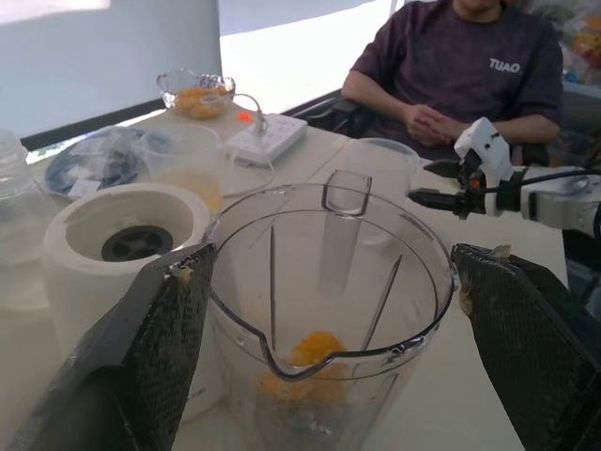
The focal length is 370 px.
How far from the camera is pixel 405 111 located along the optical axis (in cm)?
97.9

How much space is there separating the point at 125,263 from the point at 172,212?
6.8cm

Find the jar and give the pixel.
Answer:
[329,301]

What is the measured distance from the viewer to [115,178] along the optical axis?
53.8 centimetres

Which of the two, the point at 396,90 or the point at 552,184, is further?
the point at 396,90

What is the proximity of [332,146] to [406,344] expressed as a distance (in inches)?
24.77

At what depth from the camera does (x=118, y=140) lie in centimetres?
58.1

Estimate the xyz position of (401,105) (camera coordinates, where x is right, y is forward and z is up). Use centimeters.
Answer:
(27.9, 100.6, 33.1)

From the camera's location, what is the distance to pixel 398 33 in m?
1.032

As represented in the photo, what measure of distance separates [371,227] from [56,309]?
215mm

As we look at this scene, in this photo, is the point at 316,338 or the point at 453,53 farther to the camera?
the point at 453,53

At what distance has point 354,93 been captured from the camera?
108.8 centimetres

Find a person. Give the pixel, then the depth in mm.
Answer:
[451,75], 991 mm

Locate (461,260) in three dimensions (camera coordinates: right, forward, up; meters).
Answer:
(0.041, 0.092, -0.009)

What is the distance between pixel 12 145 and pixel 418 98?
981 millimetres

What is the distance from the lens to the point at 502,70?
950mm

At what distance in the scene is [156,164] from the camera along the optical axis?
0.441 meters

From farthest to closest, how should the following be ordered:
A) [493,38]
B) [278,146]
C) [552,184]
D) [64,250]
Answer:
[493,38], [278,146], [552,184], [64,250]

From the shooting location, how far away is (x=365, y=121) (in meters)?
1.134
